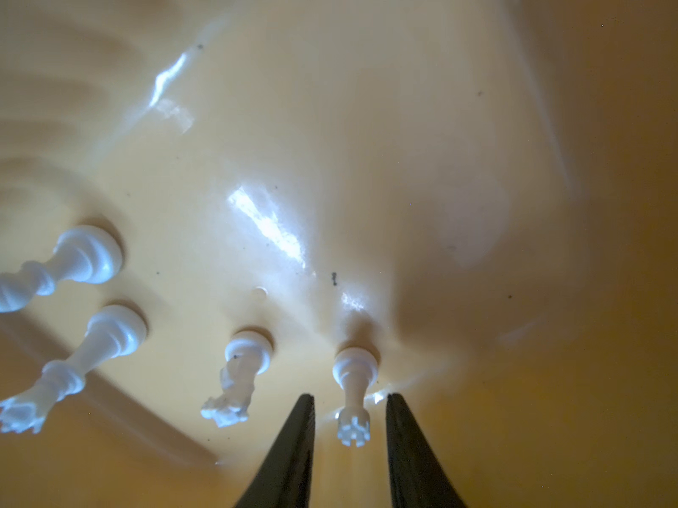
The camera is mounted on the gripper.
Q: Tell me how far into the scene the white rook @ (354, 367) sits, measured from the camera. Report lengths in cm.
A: Around 10.8 cm
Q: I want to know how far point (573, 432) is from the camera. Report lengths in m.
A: Around 0.086 m
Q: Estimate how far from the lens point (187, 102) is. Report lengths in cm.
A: Around 8.2 cm
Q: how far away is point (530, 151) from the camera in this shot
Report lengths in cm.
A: Around 7.8 cm
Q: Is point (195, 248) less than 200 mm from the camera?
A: Yes
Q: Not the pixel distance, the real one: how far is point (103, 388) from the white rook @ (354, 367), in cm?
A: Around 12.2 cm
